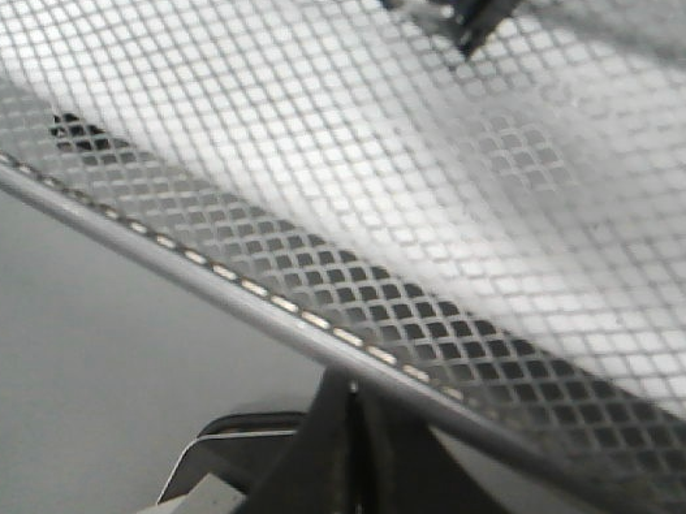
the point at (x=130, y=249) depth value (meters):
0.144
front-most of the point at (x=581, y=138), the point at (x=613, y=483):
point at (x=613, y=483)
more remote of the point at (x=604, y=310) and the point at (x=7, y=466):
point at (x=7, y=466)
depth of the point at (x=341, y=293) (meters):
0.203
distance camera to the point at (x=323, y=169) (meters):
0.215
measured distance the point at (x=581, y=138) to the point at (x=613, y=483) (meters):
0.107
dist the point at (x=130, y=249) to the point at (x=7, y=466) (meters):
1.127
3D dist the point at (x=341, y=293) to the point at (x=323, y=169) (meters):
0.043
